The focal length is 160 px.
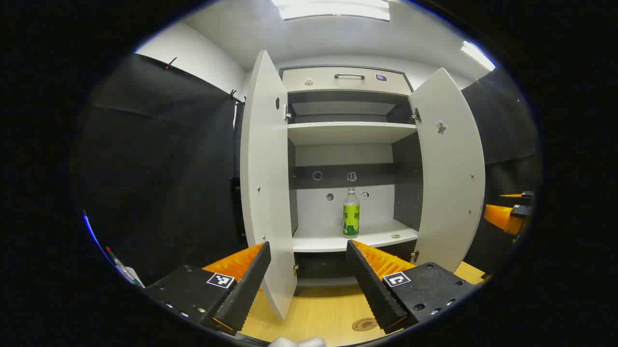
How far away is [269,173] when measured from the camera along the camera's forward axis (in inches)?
11.97

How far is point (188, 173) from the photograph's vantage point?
67.8 centimetres

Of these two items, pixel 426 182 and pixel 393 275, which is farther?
pixel 426 182

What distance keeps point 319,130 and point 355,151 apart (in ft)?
0.85

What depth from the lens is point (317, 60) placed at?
1507 millimetres

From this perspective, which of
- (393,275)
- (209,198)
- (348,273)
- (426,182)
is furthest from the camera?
(209,198)

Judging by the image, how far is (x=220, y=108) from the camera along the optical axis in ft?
2.94

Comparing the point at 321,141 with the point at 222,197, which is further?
the point at 222,197

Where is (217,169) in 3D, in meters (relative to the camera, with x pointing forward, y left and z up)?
(0.905, 0.612, 0.039)

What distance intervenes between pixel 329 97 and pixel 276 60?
1.83 meters

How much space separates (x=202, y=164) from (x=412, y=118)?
43.04 inches

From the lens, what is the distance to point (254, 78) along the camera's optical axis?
8.88 inches

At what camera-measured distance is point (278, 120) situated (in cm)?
37.5

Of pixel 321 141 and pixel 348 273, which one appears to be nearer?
pixel 348 273

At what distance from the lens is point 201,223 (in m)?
0.72

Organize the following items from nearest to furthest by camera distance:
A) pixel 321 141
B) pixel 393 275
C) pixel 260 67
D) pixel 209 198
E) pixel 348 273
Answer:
pixel 393 275 < pixel 260 67 < pixel 348 273 < pixel 321 141 < pixel 209 198

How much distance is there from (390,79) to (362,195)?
0.60 meters

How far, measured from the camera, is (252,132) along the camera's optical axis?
0.23 meters

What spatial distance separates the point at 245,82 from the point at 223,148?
1442 millimetres

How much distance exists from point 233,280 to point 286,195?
0.35 metres

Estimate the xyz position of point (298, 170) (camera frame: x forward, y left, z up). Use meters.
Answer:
(0.700, 0.046, 0.024)

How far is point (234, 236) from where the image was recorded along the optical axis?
977mm

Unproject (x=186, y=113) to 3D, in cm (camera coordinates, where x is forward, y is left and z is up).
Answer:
(61.4, 70.8, 40.2)
